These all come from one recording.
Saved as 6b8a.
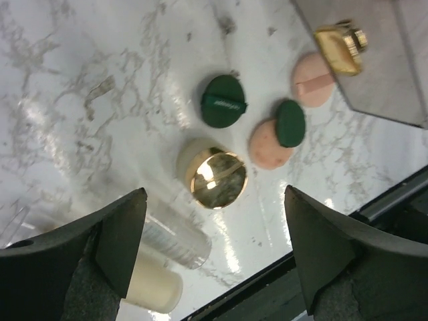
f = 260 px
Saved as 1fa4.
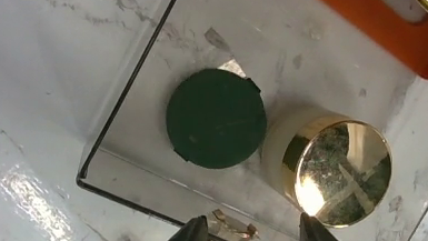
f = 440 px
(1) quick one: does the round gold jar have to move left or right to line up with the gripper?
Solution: left
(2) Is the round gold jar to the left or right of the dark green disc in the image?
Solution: right
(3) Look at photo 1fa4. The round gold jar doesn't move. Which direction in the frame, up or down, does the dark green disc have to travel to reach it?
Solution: down
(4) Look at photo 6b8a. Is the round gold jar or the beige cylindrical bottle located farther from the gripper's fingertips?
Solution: the beige cylindrical bottle
